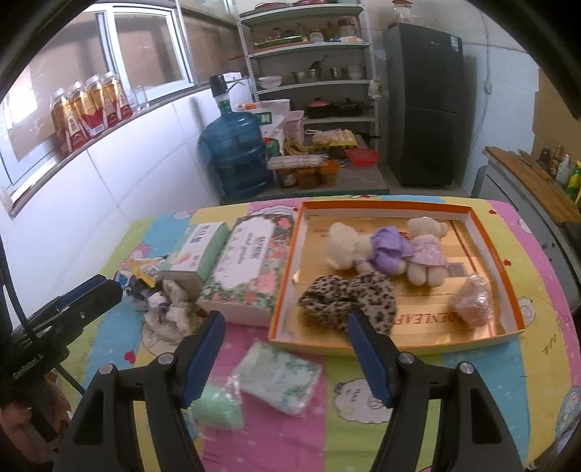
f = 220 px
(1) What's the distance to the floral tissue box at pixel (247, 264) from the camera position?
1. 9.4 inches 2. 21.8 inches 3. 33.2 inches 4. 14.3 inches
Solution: 1
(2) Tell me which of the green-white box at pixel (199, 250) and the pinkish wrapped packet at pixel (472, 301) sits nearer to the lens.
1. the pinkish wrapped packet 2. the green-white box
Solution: 1
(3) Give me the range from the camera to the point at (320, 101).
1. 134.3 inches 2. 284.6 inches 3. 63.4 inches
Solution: 3
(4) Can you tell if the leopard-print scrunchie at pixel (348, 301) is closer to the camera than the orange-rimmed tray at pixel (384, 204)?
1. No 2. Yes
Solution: 2
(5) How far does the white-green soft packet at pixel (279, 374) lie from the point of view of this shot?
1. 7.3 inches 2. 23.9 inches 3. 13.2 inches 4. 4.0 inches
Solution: 1
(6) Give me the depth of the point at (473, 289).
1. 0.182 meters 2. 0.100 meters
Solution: 1
